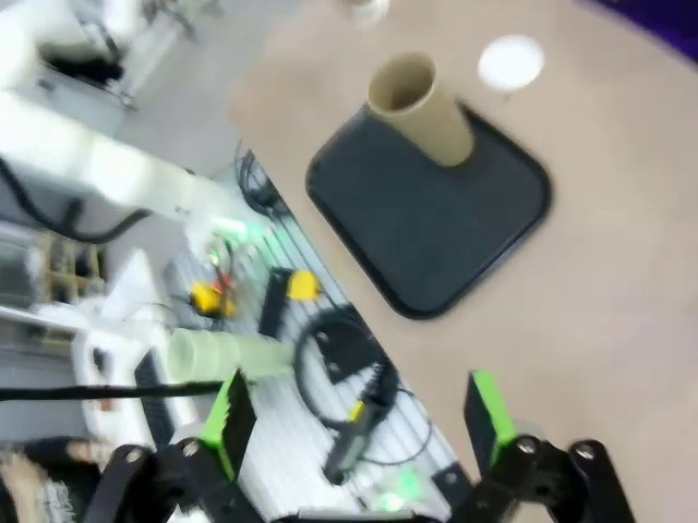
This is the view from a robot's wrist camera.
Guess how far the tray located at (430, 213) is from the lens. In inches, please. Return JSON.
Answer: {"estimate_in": 20.2}
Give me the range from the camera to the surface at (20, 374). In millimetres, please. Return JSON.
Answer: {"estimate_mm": 2032}
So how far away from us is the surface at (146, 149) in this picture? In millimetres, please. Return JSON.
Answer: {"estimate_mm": 2951}
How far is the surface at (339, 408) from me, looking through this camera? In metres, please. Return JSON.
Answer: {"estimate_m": 0.687}
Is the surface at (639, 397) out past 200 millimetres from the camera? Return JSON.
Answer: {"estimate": true}
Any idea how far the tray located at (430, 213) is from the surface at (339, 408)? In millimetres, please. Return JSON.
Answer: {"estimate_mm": 389}
